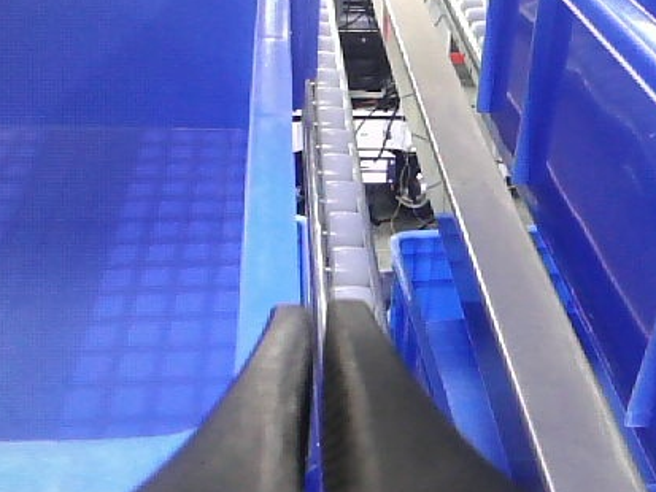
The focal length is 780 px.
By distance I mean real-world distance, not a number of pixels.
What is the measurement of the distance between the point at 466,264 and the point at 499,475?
34.5 cm

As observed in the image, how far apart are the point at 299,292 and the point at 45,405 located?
221 millimetres

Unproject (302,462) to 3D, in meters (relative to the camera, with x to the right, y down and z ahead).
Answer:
(-0.003, 0.024, 0.091)

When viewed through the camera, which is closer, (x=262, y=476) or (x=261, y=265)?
(x=262, y=476)

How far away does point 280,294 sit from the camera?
0.19 metres

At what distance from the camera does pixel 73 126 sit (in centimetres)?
55.6

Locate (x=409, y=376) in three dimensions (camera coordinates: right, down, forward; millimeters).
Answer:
(10, 16, 97)

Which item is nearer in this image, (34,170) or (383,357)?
(383,357)

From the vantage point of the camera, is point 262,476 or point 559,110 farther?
point 559,110

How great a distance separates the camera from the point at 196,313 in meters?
0.42

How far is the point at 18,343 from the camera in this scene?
397mm

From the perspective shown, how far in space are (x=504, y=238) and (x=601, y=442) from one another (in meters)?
0.13

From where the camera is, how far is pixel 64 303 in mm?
421

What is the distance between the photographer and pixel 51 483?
141mm

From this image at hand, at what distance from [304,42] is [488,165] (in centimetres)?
18.4

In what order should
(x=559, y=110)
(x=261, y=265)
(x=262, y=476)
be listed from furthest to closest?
(x=559, y=110) > (x=261, y=265) > (x=262, y=476)

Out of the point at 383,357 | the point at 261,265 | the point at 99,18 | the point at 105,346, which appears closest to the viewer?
the point at 383,357

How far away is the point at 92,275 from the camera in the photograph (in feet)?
1.44

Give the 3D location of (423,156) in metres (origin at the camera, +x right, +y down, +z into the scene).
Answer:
(0.062, -0.059, 0.511)

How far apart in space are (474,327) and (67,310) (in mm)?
209

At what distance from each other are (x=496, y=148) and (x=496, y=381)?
23.5 centimetres

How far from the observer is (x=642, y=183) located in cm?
34.6

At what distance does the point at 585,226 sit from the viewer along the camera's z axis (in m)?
0.42
